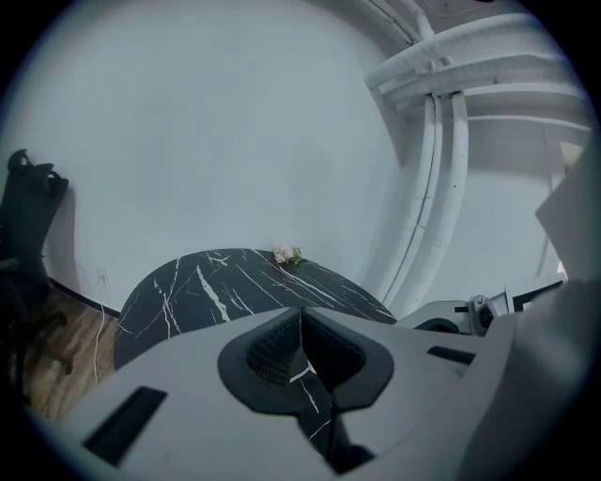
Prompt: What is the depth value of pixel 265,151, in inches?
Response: 25.1 inches.

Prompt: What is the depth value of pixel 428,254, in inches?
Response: 23.0 inches.

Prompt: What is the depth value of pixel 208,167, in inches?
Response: 22.3 inches.

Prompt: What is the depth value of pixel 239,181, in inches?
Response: 25.2 inches.

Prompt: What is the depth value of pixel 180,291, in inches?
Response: 12.4 inches.

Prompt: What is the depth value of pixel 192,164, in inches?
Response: 20.9 inches.

